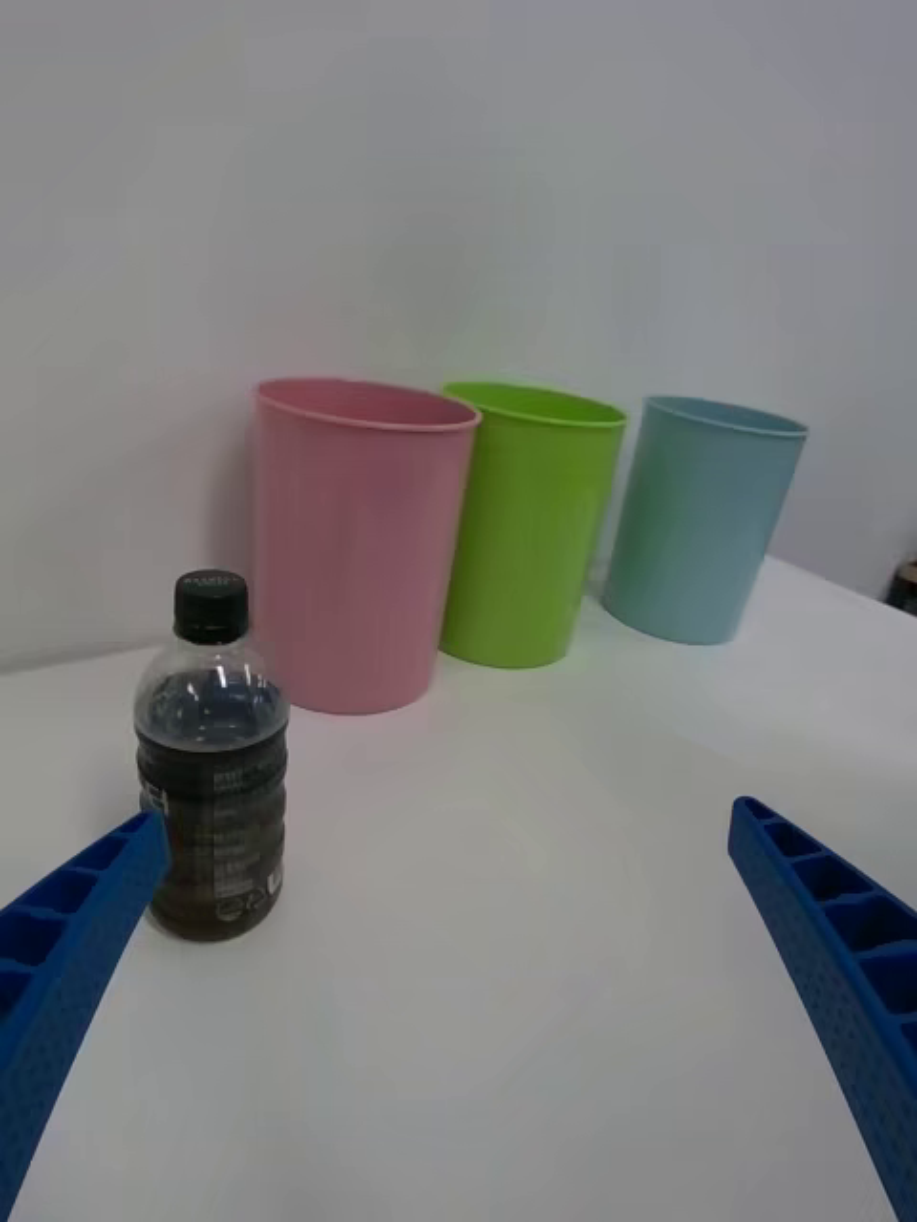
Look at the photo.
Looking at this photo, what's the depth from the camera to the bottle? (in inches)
Close to 12.7 inches.

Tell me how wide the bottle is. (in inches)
The bottle: about 2.6 inches.

